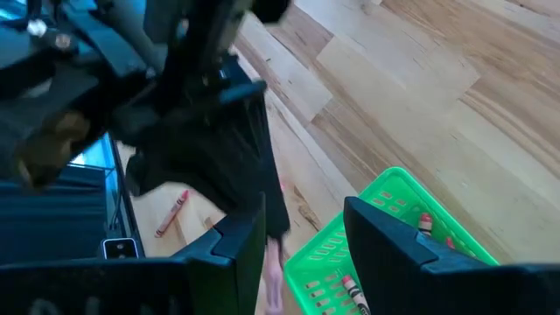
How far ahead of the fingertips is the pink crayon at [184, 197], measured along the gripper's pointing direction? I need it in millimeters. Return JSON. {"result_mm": 250}
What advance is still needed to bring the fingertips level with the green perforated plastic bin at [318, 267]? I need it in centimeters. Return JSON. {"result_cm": 8.1}
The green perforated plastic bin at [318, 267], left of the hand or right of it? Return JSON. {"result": "right"}
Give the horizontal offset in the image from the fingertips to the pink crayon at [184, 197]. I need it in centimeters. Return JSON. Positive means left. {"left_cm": 15.1}
